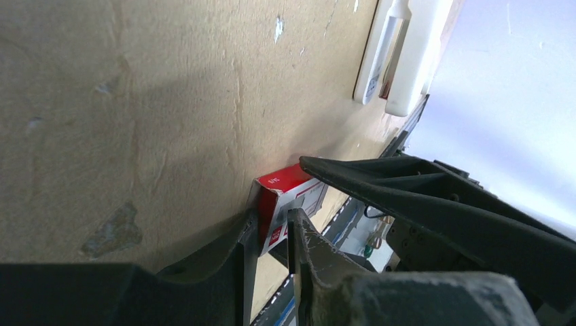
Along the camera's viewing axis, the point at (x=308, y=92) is 14.7 centimetres out.
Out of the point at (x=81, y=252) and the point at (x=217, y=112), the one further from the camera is the point at (x=217, y=112).
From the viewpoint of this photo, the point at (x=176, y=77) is 7.6 centimetres away.
